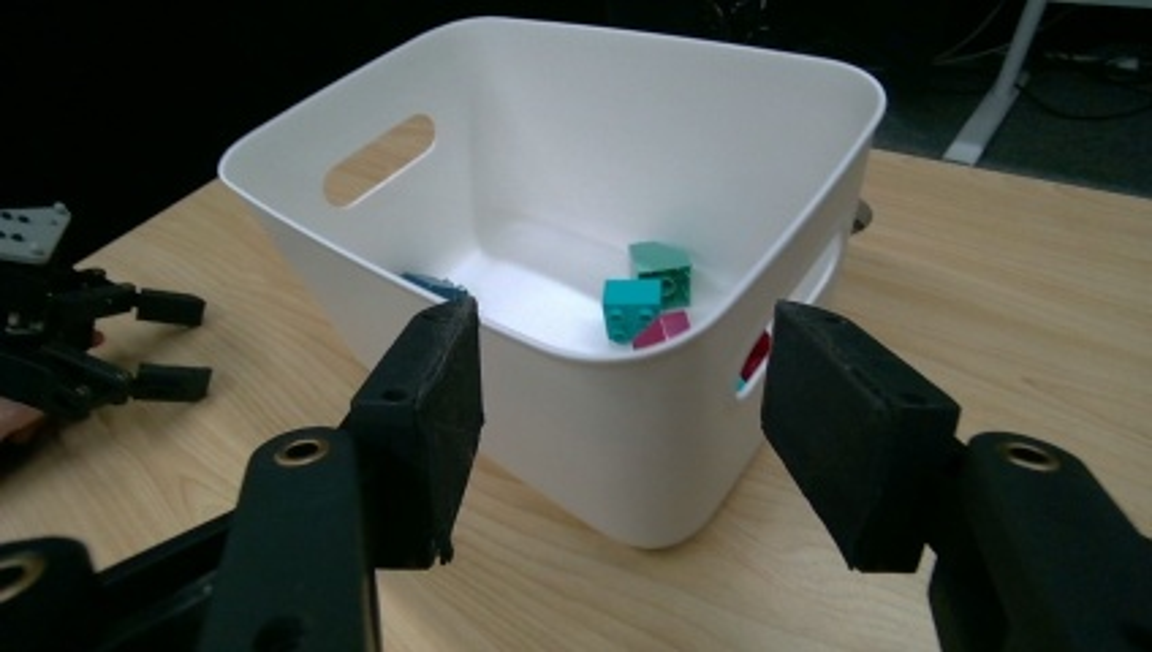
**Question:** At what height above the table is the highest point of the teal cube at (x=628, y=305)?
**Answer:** 3.9 cm

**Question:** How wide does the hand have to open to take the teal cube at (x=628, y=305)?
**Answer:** 2.9 cm

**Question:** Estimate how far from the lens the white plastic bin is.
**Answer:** 37.4 cm

